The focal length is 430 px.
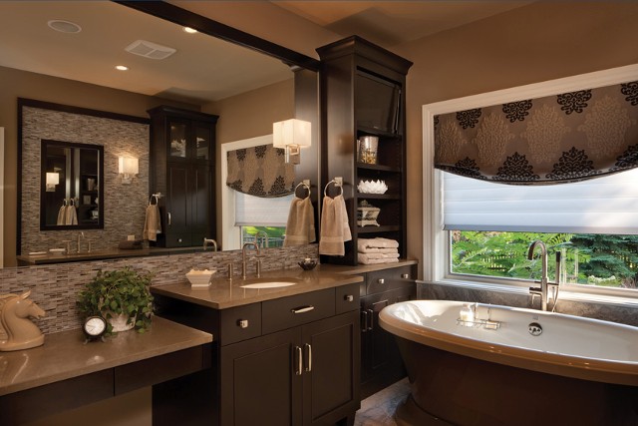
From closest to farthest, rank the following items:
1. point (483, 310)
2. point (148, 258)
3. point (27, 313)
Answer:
point (27, 313)
point (148, 258)
point (483, 310)

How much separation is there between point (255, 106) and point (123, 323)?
5.27 ft

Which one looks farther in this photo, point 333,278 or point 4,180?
point 333,278

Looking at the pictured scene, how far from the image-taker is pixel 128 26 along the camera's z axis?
2217 millimetres

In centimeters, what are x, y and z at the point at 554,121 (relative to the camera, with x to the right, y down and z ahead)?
(158, -61, 288)

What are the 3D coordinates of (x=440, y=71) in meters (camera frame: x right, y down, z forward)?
(0.98, -1.14, 3.46)

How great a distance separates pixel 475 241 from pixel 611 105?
1.30 m

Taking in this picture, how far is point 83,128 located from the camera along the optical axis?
205cm

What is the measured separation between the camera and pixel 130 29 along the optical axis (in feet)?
7.30

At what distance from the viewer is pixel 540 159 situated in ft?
9.60

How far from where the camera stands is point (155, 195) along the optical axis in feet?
7.57

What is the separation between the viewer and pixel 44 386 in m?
1.43

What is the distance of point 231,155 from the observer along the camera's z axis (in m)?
2.73

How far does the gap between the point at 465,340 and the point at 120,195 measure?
1.89 metres

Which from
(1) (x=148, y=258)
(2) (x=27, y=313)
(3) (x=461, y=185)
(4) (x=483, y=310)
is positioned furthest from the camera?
(3) (x=461, y=185)

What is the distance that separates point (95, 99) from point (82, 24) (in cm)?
36

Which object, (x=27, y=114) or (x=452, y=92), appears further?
(x=452, y=92)

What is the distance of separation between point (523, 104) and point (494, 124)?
0.75ft

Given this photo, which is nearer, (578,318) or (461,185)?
(578,318)

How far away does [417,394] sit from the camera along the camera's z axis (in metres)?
2.53

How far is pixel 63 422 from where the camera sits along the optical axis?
6.72 feet

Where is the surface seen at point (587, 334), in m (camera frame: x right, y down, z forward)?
(1.53, 0.69, 2.46)

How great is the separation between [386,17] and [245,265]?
2.10 metres
